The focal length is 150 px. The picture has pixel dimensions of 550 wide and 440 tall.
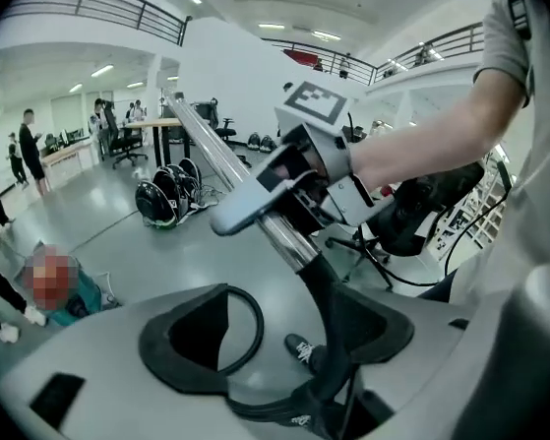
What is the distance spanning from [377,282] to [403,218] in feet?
2.176

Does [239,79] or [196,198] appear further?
[239,79]

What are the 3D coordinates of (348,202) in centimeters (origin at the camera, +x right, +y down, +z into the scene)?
(7.4, -1.7, 13.8)

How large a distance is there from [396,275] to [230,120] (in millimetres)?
4117

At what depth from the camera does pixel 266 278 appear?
37.78 inches

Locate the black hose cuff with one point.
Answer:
(335, 308)

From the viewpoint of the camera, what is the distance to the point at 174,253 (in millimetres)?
955

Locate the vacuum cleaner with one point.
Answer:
(72, 298)

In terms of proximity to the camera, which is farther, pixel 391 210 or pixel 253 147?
pixel 253 147

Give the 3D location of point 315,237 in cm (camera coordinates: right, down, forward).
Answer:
(37.2, 16.6, 133.9)

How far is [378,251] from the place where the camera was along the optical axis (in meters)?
1.178

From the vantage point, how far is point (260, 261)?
3.467ft

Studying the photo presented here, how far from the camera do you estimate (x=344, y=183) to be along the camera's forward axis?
0.137 m

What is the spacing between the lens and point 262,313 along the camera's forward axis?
763 millimetres

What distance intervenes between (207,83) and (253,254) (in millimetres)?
4553

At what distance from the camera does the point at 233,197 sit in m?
0.126

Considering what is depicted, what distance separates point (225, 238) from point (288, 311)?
714mm

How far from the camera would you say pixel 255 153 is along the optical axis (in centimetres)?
337.3

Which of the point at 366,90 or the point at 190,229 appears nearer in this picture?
the point at 190,229
